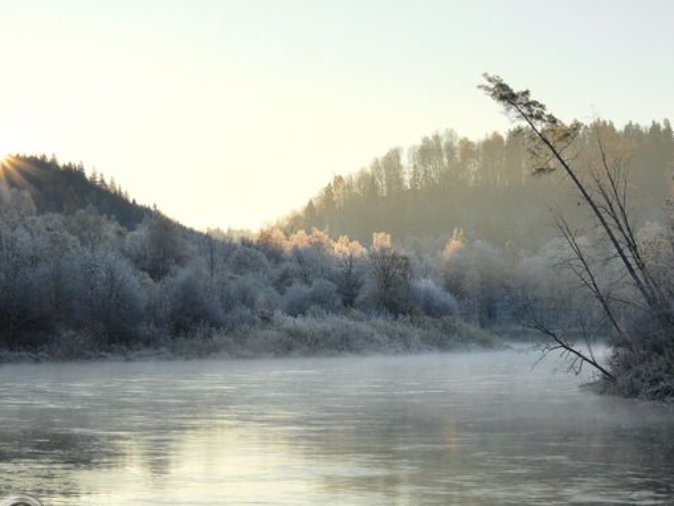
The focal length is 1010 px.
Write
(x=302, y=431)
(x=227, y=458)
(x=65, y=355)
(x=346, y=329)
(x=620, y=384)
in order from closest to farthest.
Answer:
(x=227, y=458)
(x=302, y=431)
(x=620, y=384)
(x=65, y=355)
(x=346, y=329)

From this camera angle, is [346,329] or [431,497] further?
[346,329]

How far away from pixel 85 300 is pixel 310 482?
48.0m

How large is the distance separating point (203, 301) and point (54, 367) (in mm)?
17679

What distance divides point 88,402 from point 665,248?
20.3m

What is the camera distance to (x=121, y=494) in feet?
45.3

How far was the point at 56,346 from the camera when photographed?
5586cm

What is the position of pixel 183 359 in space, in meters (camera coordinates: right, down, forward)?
(-8.79, 6.11, 58.60)

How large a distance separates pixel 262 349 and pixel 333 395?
31280 millimetres

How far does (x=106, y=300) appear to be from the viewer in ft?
198

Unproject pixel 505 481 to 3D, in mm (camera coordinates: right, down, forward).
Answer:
(2410, 3274, 14441)

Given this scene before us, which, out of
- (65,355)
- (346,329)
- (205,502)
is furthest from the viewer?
(346,329)

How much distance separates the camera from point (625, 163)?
106 feet

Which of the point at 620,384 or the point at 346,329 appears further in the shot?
the point at 346,329

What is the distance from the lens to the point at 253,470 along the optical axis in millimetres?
15932

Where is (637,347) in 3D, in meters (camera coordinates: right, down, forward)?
(9.32, 2.94, 31.10)

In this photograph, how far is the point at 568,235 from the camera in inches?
1223

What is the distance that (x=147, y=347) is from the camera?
59957 millimetres

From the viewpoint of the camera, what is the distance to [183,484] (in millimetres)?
14715

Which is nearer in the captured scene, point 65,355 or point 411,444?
point 411,444

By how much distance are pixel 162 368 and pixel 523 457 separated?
33.9 meters

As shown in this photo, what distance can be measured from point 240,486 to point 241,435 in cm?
649

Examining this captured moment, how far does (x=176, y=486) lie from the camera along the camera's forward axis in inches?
570
